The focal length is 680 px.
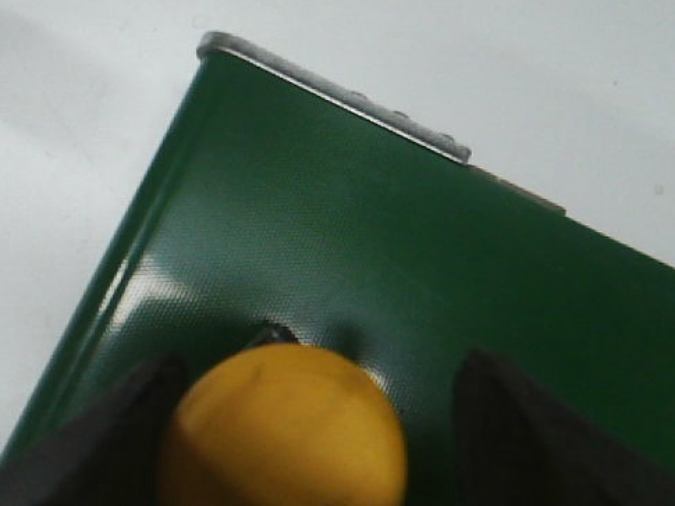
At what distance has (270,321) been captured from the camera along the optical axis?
178 millimetres

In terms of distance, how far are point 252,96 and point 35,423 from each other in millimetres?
99

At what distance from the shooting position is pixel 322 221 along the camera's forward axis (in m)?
0.18

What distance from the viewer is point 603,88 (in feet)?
0.91

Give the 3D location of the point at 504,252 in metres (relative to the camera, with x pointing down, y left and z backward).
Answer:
(0.000, -0.046, -0.191)

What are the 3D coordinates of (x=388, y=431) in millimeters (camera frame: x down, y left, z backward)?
(28, -8, -109)

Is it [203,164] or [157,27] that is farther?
[157,27]

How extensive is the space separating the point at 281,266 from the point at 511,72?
0.15 m

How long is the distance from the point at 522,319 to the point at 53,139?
0.555ft

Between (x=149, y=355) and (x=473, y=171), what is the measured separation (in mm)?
100

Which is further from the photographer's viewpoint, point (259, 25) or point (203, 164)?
point (259, 25)

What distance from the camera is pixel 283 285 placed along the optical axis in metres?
0.18

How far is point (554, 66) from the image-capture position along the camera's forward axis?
27.6 cm

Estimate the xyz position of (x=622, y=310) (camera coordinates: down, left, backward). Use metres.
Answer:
(0.016, -0.080, -0.195)

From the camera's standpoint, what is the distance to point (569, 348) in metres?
0.19

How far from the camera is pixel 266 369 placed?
0.11 meters

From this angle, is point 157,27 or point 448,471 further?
point 157,27

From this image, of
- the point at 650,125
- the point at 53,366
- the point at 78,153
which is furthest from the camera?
the point at 650,125

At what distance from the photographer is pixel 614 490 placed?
77 millimetres

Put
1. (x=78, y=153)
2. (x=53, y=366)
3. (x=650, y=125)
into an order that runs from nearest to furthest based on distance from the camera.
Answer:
1. (x=53, y=366)
2. (x=78, y=153)
3. (x=650, y=125)

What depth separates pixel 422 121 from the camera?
264 mm

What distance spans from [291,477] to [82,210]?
0.544ft

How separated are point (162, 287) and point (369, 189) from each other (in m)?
0.06
